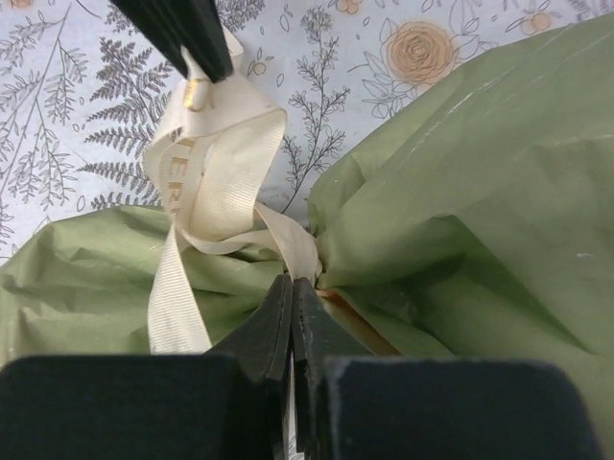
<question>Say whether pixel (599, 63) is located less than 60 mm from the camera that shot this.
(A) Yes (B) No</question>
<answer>(B)</answer>
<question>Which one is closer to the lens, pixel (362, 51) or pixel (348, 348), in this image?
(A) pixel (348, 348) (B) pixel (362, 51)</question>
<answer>(A)</answer>
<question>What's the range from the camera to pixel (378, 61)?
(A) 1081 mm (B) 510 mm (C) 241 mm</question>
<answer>(C)</answer>
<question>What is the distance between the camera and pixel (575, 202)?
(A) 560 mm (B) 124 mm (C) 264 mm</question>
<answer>(B)</answer>
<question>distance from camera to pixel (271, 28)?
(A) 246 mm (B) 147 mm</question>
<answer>(A)</answer>
